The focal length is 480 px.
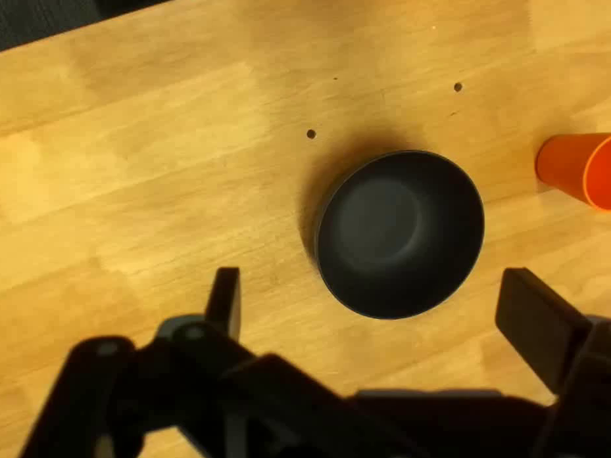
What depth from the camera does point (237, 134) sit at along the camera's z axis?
0.47 metres

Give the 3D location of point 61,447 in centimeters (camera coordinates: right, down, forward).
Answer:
(-4.0, 3.6, 7.8)

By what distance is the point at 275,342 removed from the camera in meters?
0.55

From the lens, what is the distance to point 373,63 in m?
0.48

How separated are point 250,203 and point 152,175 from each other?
10.2 cm

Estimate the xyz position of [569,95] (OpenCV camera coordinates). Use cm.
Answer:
(28.5, -14.4, 53.8)

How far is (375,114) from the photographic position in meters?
0.50

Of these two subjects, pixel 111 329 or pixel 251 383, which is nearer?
pixel 251 383

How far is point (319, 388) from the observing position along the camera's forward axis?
89mm

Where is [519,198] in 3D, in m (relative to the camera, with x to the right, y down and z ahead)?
(0.243, -0.034, 0.560)

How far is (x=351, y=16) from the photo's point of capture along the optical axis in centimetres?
46.6

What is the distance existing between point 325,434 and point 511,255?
55.7cm

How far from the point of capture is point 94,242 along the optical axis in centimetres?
47.5

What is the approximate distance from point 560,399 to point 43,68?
471mm

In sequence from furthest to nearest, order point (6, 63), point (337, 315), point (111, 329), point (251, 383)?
point (337, 315), point (111, 329), point (6, 63), point (251, 383)

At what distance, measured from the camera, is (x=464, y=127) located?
0.52m

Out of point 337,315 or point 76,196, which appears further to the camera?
point 337,315

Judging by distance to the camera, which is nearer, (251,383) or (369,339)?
(251,383)

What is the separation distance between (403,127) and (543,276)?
26.3cm

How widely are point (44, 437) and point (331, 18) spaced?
456 millimetres

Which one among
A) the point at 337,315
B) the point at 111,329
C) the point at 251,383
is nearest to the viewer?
the point at 251,383

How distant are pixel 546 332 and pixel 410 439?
0.08 metres

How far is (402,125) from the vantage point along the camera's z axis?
1.662ft
